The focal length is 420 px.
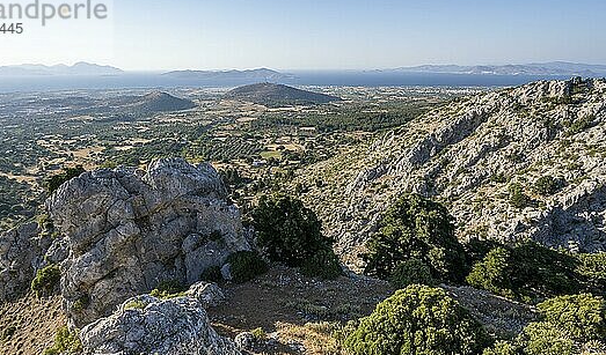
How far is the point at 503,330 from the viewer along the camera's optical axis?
17604mm

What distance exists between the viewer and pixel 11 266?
3101cm

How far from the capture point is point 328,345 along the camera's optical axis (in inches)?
613

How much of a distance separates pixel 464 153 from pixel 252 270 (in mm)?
39250

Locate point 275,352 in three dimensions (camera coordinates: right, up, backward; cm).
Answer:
(-100, -624, -1499)

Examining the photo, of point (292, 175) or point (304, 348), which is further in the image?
point (292, 175)

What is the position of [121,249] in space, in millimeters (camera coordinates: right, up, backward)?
(-10567, -4175, -24033)

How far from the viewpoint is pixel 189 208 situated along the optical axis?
2571 cm

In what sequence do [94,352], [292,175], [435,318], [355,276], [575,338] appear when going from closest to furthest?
[94,352] < [435,318] < [575,338] < [355,276] < [292,175]

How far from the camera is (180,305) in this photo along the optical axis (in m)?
12.8

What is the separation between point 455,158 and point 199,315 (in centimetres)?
4742

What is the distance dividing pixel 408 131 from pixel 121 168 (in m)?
51.3

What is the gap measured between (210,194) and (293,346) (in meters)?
13.1

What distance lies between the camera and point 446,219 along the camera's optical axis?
29935 mm

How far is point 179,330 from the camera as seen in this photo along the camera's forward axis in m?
11.8

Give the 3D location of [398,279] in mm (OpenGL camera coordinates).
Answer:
(5257, -5669, -23630)

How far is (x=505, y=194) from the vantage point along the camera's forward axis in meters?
44.4

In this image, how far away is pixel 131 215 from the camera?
24425mm

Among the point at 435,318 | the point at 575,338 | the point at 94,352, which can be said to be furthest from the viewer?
the point at 575,338

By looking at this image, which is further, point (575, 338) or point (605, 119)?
point (605, 119)

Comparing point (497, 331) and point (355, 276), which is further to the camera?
point (355, 276)

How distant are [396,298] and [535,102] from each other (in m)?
49.5

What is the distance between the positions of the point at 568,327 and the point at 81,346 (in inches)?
708
